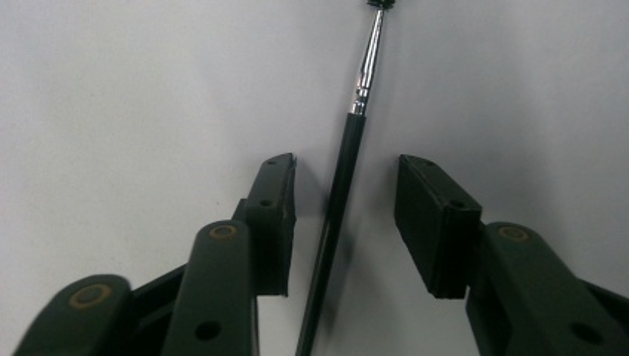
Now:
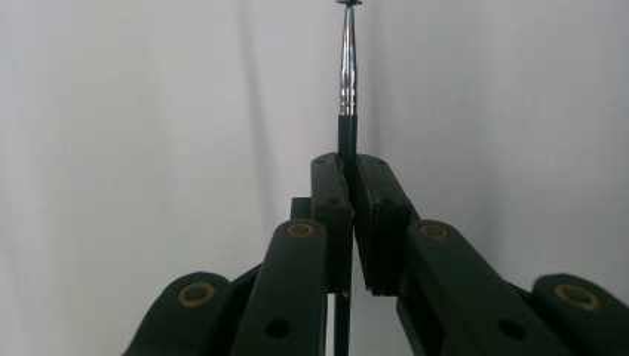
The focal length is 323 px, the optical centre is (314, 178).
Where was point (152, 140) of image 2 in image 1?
[53, 174]
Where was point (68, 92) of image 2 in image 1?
out of view
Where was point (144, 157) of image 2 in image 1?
[55, 202]
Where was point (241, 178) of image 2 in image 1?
[200, 192]
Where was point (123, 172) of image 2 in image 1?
[36, 230]
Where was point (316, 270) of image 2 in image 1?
on the gripper
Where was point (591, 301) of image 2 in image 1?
on the gripper
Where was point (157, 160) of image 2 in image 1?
[75, 201]
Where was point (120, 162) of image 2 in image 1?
[25, 218]
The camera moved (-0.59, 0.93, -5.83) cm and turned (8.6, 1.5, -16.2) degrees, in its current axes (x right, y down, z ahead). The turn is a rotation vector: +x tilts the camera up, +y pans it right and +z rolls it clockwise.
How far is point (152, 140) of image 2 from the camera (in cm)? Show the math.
Match in image 1: (53, 174)
Lens distortion: small
Corrected for the turn = (53, 174) rotated by (-8.6, -1.5, 16.2) degrees = (46, 147)
Disparity in x = 46 - 152 = -106 px
Pixels from centre = 46 - 314 = -268 px
Depth = (focal length * move right - pixels from centre * move ahead) / disparity = (323 * (-0.59) - (-268) * (-5.83)) / (-106) = (-190.57 - 1562.44) / (-106) = -1753.01 / (-106) = 16.5 cm
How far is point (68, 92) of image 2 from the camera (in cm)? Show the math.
Match in image 1: out of view, so can't triangulate
Depth ≈ 16.4 cm
